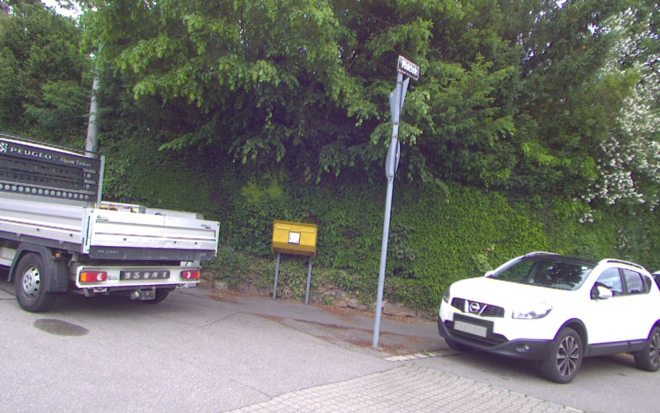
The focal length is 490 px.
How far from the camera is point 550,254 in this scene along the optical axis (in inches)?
406

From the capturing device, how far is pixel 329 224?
380 inches

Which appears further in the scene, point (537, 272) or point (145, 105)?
point (145, 105)

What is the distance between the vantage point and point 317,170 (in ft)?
32.0

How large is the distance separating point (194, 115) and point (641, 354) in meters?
8.57

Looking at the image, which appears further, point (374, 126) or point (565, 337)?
point (374, 126)

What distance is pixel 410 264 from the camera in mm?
9612

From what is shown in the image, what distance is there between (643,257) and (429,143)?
6.70 meters

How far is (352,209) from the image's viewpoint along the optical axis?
9.60m

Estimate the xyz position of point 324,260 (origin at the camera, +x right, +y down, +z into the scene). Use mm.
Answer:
(-112, 1022, 9689)

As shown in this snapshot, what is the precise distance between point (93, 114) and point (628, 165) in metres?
12.0

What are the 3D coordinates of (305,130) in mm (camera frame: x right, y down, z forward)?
(-445, -1323, 8985)

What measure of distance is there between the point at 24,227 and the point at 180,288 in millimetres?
2106

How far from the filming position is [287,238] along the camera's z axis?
367 inches

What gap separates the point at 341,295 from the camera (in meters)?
9.73

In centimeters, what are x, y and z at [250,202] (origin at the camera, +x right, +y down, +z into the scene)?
(-159, -7, 970)

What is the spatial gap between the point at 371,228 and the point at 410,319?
189 cm

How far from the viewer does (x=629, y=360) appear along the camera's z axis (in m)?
8.31

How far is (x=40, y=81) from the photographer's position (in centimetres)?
1107

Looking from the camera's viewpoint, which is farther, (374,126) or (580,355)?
(374,126)

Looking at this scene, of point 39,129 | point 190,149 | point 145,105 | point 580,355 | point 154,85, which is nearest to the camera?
point 580,355

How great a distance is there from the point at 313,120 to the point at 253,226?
7.84 ft

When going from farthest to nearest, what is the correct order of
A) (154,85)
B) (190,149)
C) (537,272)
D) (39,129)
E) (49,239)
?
(39,129) > (190,149) > (537,272) > (154,85) > (49,239)
